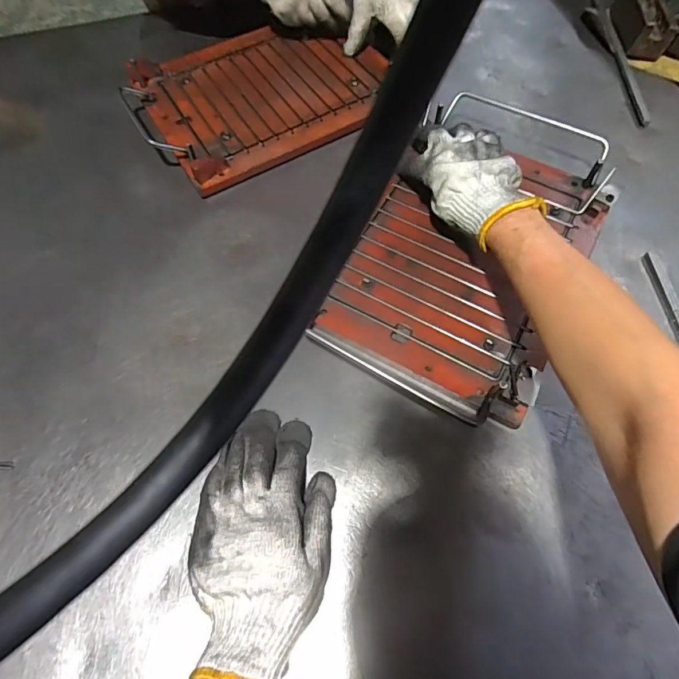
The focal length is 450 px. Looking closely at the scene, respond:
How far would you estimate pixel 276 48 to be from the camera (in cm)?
61.4

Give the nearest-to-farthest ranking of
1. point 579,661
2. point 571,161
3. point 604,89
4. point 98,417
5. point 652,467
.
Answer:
point 652,467
point 579,661
point 98,417
point 571,161
point 604,89

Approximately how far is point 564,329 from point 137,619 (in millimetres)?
377

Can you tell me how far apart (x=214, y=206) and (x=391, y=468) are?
347mm

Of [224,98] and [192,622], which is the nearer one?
[192,622]

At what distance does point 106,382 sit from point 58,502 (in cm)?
10.6

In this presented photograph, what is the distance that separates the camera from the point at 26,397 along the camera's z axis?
41.1 centimetres

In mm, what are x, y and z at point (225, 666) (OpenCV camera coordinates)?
(-72, 208, 285)

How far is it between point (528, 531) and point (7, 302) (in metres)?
0.526

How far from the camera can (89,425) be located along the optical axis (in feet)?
1.309

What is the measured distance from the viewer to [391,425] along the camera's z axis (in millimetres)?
397

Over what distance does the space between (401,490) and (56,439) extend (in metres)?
0.303

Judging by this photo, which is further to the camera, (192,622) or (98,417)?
(98,417)

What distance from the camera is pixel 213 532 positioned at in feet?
1.103

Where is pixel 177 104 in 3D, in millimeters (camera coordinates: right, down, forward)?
(-203, -295, 562)

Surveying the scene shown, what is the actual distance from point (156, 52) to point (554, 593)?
782 mm

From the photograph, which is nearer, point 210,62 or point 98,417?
point 98,417

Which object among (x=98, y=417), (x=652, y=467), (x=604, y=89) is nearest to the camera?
(x=652, y=467)

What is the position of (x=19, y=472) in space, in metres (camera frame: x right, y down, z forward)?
(-0.272, 0.113, 0.382)

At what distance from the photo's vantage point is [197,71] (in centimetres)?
59.5

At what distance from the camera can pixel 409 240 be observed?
0.467 m

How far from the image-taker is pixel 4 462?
387 millimetres

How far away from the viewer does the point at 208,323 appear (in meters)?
0.442
